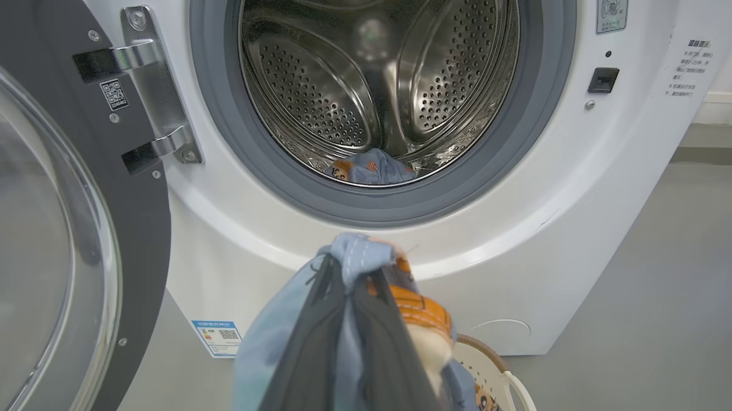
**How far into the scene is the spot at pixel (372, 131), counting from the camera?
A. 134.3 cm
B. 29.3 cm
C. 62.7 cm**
C

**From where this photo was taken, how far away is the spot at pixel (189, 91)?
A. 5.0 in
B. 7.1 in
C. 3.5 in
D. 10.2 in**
D

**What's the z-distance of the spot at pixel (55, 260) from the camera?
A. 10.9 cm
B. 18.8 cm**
B

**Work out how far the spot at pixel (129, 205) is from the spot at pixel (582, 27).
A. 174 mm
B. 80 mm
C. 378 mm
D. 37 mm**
C

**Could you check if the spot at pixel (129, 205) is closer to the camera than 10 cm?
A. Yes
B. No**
B

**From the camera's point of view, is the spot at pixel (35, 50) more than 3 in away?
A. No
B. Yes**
B

